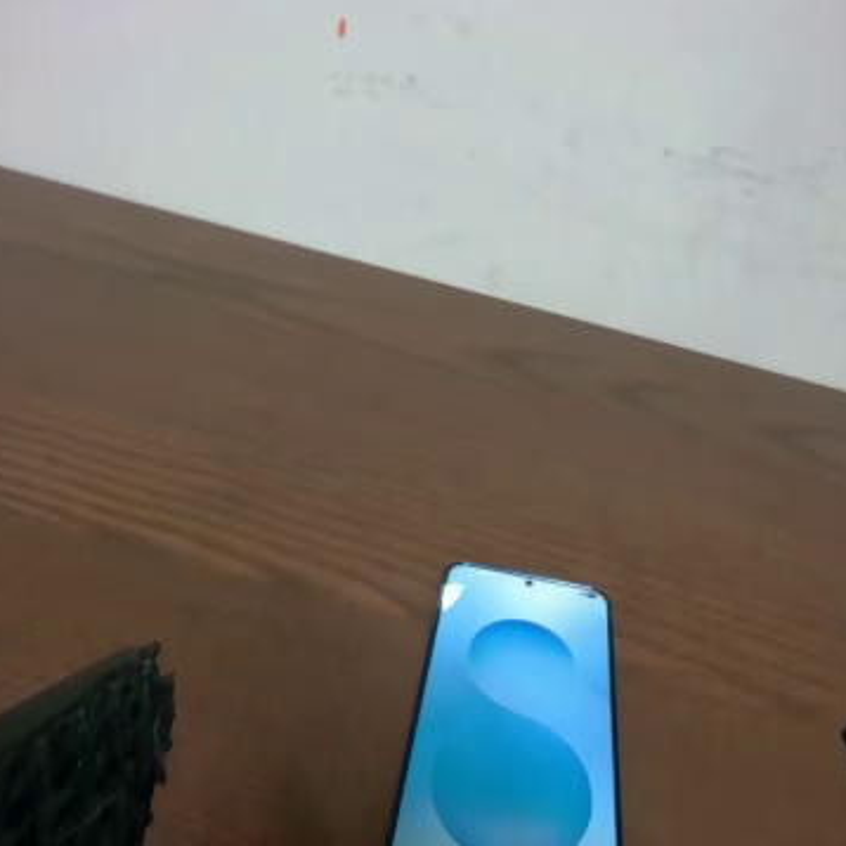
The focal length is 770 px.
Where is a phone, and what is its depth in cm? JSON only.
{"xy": [509, 766], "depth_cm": 26.3}
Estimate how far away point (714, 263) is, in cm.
57.6
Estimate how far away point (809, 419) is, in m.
0.558
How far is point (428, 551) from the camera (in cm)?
35.2
